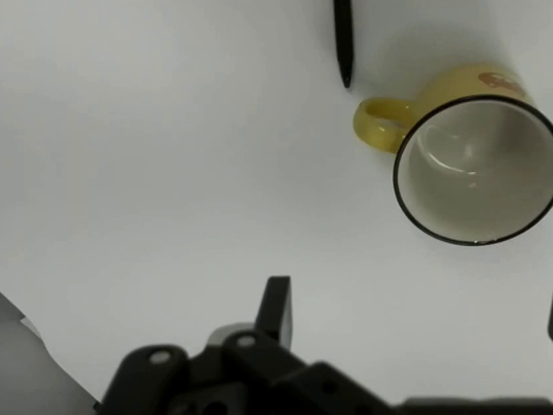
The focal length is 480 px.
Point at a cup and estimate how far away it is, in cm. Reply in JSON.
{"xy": [470, 137], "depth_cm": 35.2}
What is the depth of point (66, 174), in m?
0.450
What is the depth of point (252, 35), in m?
0.347
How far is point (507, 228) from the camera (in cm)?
30.4
